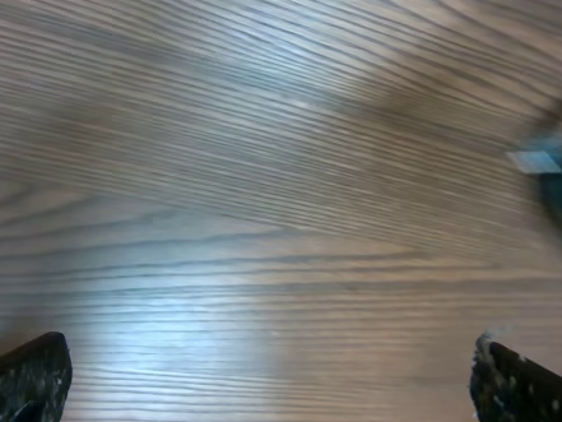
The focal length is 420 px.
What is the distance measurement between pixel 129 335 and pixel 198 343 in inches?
1.83

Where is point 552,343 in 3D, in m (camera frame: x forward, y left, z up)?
(0.371, -0.244, -0.119)

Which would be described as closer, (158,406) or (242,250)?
(242,250)

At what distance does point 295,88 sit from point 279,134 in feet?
0.094

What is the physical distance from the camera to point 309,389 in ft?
1.066

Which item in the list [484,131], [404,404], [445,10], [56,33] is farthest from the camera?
[404,404]

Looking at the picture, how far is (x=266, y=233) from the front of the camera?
0.274 meters

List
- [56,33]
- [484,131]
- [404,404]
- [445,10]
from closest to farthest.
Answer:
[56,33], [445,10], [484,131], [404,404]

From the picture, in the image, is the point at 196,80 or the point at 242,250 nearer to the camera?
the point at 196,80

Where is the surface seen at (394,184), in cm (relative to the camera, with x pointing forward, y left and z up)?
(28.3, -7.7, 1.8)

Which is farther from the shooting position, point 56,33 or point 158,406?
point 158,406

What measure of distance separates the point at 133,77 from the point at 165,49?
2.3 cm

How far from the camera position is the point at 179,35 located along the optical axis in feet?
0.736

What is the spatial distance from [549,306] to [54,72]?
409 millimetres

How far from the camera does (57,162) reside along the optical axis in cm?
23.1

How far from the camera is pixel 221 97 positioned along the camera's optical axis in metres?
0.240

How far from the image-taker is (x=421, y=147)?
0.913ft

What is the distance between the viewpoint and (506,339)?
35.6 cm

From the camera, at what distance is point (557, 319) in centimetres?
36.2

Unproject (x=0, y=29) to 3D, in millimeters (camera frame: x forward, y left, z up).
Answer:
(205, 141, 91)

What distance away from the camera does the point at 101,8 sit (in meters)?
0.212

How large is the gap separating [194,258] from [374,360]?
16.9 cm

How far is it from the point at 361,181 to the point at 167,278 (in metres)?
0.142
